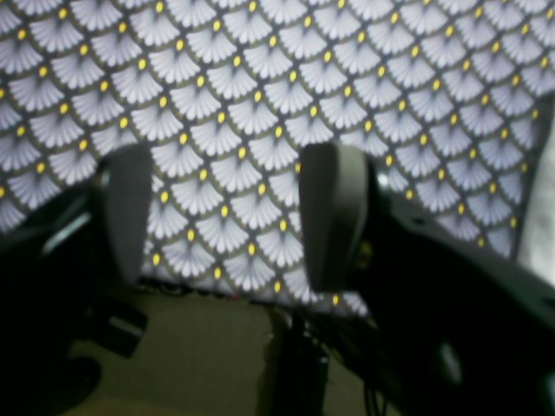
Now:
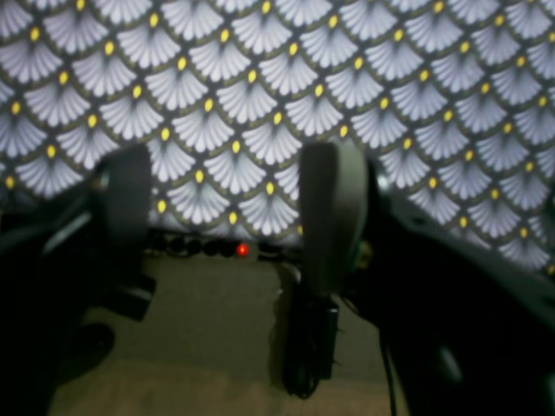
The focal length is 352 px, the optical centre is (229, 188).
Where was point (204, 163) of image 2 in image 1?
[195, 222]
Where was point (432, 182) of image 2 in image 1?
hidden
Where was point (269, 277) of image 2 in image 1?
[260, 321]
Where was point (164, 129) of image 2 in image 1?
[162, 191]
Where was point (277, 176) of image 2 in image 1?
[258, 237]
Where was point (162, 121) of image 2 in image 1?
[160, 184]
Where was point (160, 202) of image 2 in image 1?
[154, 254]
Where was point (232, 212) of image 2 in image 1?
[216, 267]
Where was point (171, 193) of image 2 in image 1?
[163, 247]
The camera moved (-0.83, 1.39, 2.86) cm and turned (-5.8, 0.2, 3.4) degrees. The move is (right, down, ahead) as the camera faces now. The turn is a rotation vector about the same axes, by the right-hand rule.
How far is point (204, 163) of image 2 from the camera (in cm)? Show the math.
In image 1: (195, 222)
Lens distortion: small
Without the rotation = (195, 222) rotated by (5.8, -0.2, -3.4) degrees = (195, 188)
Shift in y = 188 - 163 = 25 px
Pixels from centre = 188 - 188 = 0 px
Depth = (focal length * move down - pixels from centre * move ahead) / shift = (352 * 1.39 - 0 * 2.86) / 25 = (489.28 - 0) / 25 = 489.28 / 25 = 19.6 cm
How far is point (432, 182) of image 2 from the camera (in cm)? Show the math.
In image 1: hidden, so can't triangulate
Estimated depth ≈ 20.7 cm
